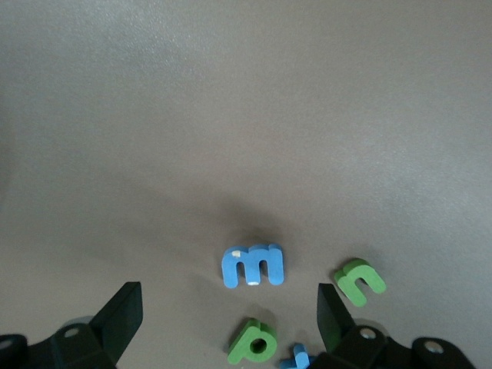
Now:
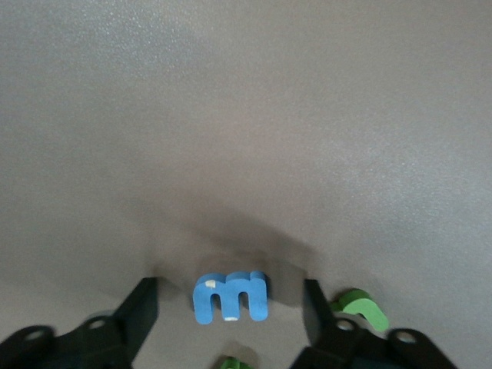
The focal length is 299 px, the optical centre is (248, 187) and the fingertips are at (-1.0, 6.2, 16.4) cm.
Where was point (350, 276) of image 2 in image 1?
[352, 247]
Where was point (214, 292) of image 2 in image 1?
[239, 260]
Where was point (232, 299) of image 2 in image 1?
[254, 266]
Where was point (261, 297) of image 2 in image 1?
[278, 265]
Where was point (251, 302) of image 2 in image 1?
[270, 269]
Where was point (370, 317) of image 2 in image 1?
[370, 281]
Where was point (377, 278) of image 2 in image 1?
[375, 249]
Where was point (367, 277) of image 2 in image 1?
[366, 248]
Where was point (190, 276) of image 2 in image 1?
[219, 247]
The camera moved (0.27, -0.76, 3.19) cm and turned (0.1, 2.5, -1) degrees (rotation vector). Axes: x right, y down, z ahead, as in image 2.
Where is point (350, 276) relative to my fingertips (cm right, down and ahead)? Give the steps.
Match in image 1: (352, 247)
Lens distortion: small
Corrected for the turn = (352, 247) rotated by (-0.1, -2.5, 1) degrees = (337, 248)
Disparity in y = 248 - 276 = -28 px
Pixels from centre = 248 - 187 = 61 px
Depth = (focal length * move down - pixels from centre * move ahead) / disparity = (299 * (-0.76) - 61 * 3.19) / (-28) = (-227.24 - 194.59) / (-28) = -421.83 / (-28) = 15.1 cm
Right of the camera = (x - centre x) * depth / focal length = (350 - 248) * 15.1 / 299 = 5.2 cm
Down from the camera = (y - centre y) * depth / focal length = (276 - 187) * 15.1 / 299 = 4.5 cm
From the fingertips = (right, down, depth) - fingertips = (5.2, 4.5, 15.1) - (-1.0, 6.2, 16.4) = (6.2, -1.7, -1.3) cm
Would the fingertips close on that exact spot? no
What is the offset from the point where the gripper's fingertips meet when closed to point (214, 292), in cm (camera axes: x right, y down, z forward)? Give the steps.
Match in image 1: (239, 260)
Lens distortion: small
Corrected for the turn = (239, 260) rotated by (-0.1, -2.5, 1) degrees = (225, 260)
Disparity in y = 260 - 292 = -32 px
Pixels from centre = 260 - 187 = 73 px
Depth = (focal length * move down - pixels from centre * move ahead) / disparity = (299 * (-0.76) - 73 * 3.19) / (-32) = (-227.24 - 232.87) / (-32) = -460.11 / (-32) = 14.4 cm
Right of the camera = (x - centre x) * depth / focal length = (214 - 248) * 14.4 / 299 = -1.6 cm
Down from the camera = (y - centre y) * depth / focal length = (292 - 187) * 14.4 / 299 = 5.1 cm
From the fingertips = (right, down, depth) - fingertips = (-1.6, 5.1, 14.4) - (-1.0, 6.2, 16.4) = (-0.6, -1.1, -2.0) cm
Would the fingertips close on that exact spot? maybe
